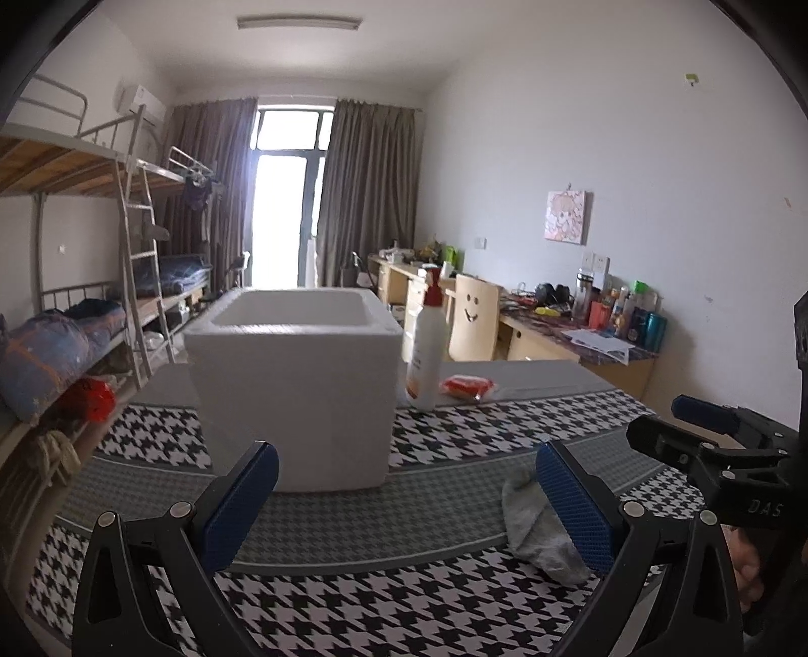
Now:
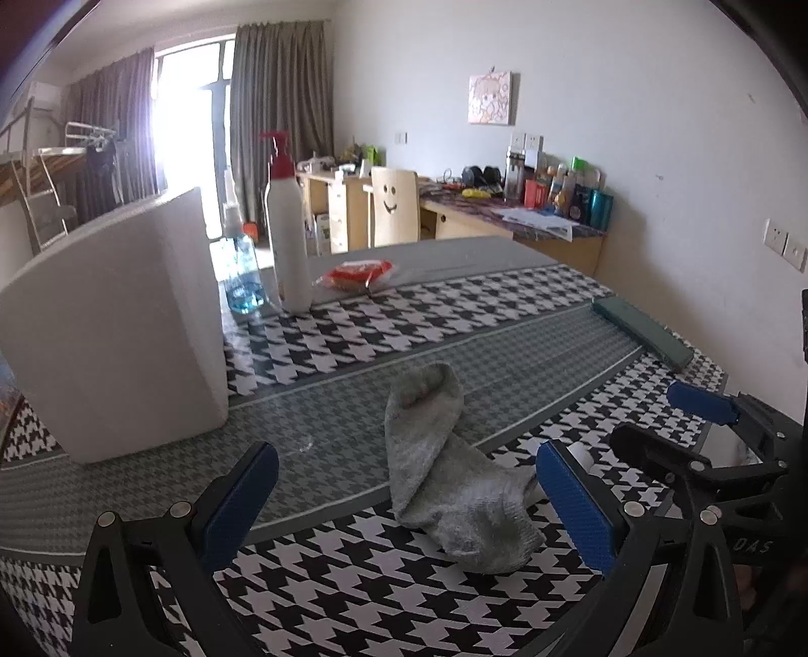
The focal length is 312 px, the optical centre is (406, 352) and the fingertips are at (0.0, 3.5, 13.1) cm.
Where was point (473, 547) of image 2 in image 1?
[561, 565]
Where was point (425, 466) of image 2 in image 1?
[530, 523]
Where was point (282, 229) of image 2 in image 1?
[429, 346]
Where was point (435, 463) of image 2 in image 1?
[535, 523]
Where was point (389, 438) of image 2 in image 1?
[505, 506]
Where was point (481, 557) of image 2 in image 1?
[564, 572]
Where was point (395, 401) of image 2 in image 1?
[510, 484]
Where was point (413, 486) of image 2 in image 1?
[524, 534]
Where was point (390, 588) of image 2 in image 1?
[506, 593]
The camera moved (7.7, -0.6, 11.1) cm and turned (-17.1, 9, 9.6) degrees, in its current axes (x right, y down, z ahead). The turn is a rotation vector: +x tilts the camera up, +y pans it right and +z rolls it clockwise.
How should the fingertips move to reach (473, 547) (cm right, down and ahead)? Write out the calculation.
In image 1: (561, 565)
Lens distortion: too large to triangulate
Depth by eye ≈ 12.1 cm
Right of the camera ≈ 3.1 cm
Down from the camera ≈ 9.0 cm
Offset = (right, down, depth) - fingertips = (3.1, 9.0, 12.1) - (0.0, 3.5, 13.1) = (3.1, 5.5, -1.0) cm
If I closed now, would that point be between the fingertips? no
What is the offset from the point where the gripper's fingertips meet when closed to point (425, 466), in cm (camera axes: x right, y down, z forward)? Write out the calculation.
In image 1: (530, 523)
Lens distortion: too large to triangulate
Depth by eye ≈ 16.7 cm
Right of the camera ≈ 1.1 cm
Down from the camera ≈ 6.4 cm
Offset = (right, down, depth) - fingertips = (1.1, 6.4, 16.7) - (0.0, 3.5, 13.1) = (1.1, 2.9, 3.6) cm
If I closed now, would that point be between the fingertips? no
